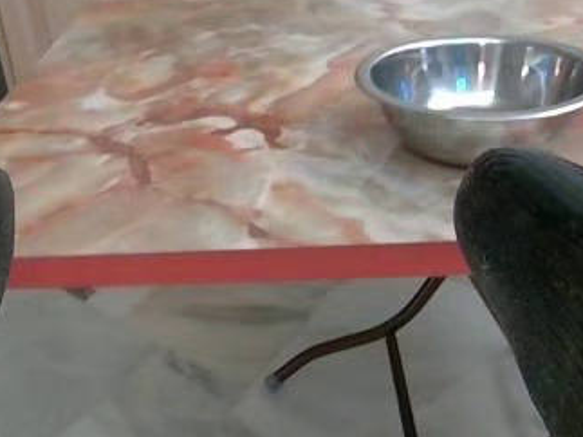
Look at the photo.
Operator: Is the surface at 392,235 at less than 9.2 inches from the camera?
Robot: Nope
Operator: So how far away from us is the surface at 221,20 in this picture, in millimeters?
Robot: 672 millimeters
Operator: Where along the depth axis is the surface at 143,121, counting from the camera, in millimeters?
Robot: 472 millimeters
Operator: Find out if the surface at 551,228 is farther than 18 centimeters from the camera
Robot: Nope
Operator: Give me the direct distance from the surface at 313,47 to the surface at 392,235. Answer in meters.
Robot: 0.280 meters
